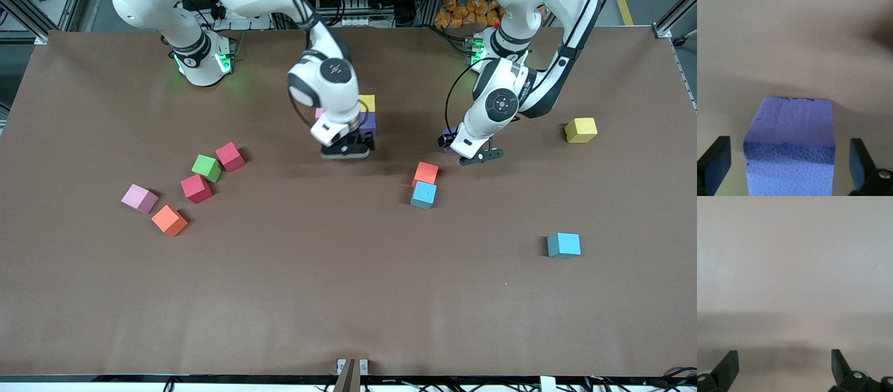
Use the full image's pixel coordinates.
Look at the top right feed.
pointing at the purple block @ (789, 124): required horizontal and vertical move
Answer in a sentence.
It needs 0.000 meters left and 0.019 meters up.
